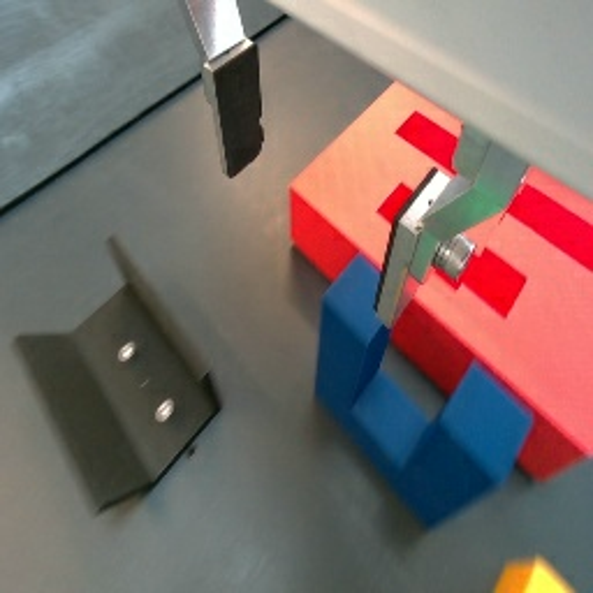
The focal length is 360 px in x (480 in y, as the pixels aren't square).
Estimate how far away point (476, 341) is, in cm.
22.4
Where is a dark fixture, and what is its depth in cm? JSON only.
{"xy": [121, 383], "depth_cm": 26.7}
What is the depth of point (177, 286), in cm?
31.2
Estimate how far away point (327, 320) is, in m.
0.193
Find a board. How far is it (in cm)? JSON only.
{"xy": [350, 198], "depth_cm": 27.8}
